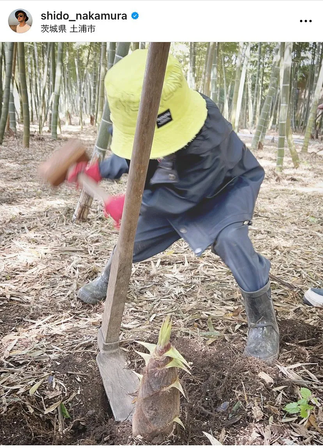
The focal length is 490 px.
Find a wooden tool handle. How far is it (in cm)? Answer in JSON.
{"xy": [133, 194], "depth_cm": 118.7}
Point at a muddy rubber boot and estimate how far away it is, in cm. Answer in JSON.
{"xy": [261, 325], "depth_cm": 148.6}
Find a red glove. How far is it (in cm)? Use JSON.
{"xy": [86, 170], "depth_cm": 143.3}
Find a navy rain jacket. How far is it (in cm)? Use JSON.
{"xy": [202, 184], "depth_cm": 144.2}
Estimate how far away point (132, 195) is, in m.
1.189
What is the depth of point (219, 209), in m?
1.482
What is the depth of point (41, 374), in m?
1.366
